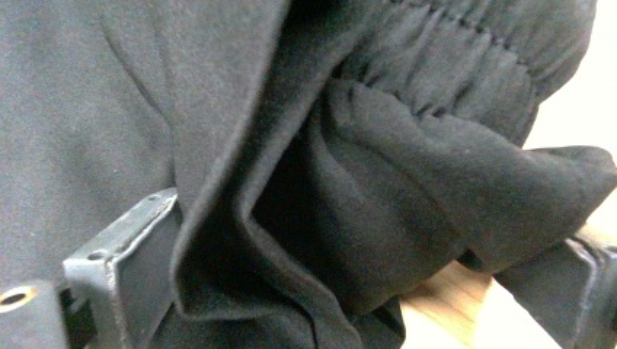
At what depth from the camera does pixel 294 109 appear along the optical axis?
0.07 meters

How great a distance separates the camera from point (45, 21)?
0.546 ft

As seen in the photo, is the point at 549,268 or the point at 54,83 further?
the point at 54,83

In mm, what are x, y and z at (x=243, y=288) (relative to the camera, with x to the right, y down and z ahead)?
(-17, 30, 83)

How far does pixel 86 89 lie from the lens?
14.7 cm

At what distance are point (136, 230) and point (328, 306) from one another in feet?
0.16

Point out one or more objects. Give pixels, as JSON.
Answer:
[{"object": "garment", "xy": [408, 167]}]

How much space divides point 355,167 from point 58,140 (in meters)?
0.13

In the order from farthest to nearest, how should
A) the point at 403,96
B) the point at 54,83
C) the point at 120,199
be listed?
the point at 54,83
the point at 120,199
the point at 403,96

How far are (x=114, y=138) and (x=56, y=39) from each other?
8.1cm

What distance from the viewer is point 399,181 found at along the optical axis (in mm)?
67

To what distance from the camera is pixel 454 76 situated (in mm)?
62

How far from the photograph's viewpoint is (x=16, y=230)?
108 mm

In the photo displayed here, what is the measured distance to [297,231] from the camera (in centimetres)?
8.1

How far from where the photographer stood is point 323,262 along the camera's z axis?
0.08 meters

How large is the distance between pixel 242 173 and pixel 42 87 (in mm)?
142

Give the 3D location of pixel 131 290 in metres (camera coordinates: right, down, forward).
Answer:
(-0.036, 0.024, 0.065)

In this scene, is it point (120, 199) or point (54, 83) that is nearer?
point (120, 199)
